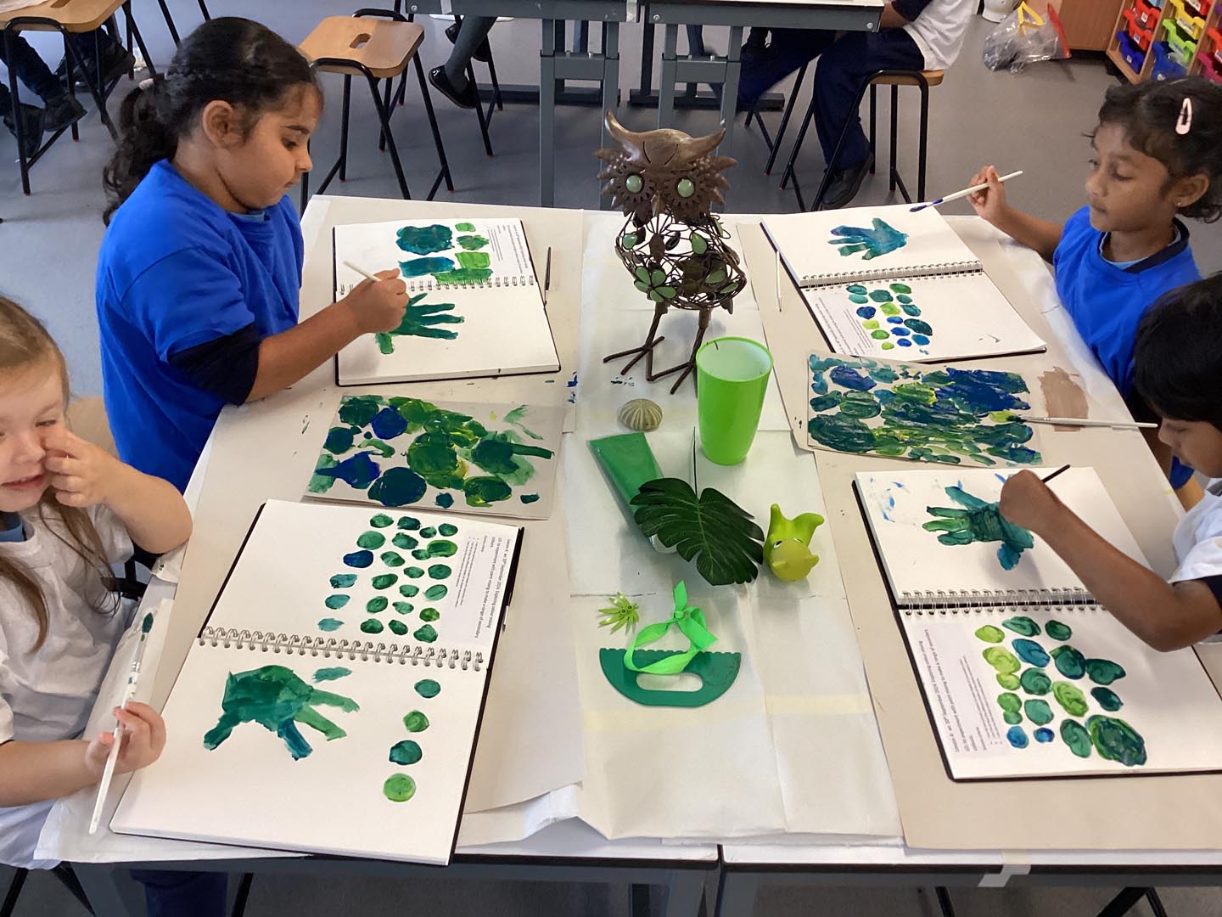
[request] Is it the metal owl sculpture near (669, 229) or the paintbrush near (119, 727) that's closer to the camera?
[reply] The paintbrush.
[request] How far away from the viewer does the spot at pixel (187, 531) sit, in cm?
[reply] About 130.7 cm.
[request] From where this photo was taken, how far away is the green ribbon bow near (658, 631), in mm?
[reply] About 1253 mm.
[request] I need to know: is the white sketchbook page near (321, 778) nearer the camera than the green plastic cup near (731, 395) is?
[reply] Yes.
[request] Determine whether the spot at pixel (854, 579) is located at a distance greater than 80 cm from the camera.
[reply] Yes.
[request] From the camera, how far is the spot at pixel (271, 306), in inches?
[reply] About 63.5 in.
